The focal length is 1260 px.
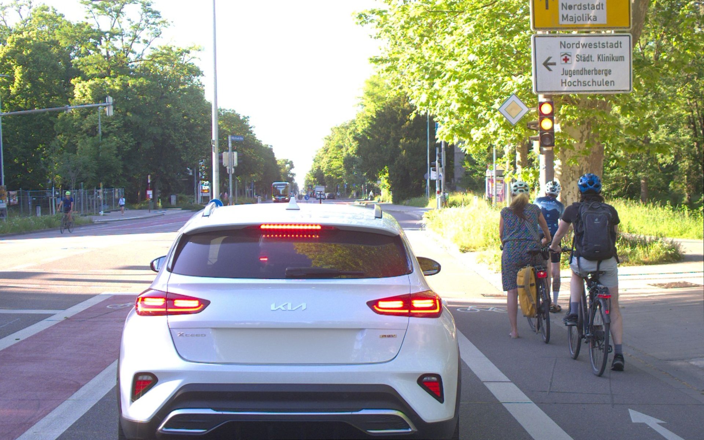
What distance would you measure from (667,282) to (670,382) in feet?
32.1

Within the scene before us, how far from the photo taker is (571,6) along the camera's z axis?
22139 millimetres

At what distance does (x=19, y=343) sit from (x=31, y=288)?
7337 millimetres

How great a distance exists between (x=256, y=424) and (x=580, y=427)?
10.2 ft

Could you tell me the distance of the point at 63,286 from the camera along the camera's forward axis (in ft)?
67.6

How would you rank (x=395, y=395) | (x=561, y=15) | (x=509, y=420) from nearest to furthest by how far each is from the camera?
(x=395, y=395), (x=509, y=420), (x=561, y=15)

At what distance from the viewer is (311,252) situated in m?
6.45

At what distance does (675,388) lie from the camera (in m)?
10.4

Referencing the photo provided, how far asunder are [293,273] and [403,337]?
2.06 feet

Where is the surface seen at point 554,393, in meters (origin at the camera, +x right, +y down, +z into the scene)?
(1.66, 1.43, 10.17)

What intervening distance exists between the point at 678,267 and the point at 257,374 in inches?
733

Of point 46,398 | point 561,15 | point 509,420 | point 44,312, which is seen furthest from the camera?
point 561,15

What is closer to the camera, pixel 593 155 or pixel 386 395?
pixel 386 395

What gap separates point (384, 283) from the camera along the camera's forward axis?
20.7ft

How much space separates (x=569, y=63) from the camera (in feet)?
72.7

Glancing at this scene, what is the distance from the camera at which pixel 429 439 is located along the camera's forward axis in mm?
6199

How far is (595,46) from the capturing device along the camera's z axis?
2221cm

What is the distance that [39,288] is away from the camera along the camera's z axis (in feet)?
66.0

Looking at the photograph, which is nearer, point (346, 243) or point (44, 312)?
point (346, 243)

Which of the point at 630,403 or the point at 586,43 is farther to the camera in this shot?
the point at 586,43

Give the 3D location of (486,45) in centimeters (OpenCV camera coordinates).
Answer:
(257, -317, 2354)

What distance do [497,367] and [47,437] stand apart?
4.77 metres

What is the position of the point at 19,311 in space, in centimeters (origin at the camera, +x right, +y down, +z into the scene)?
(-431, 124, 1643)
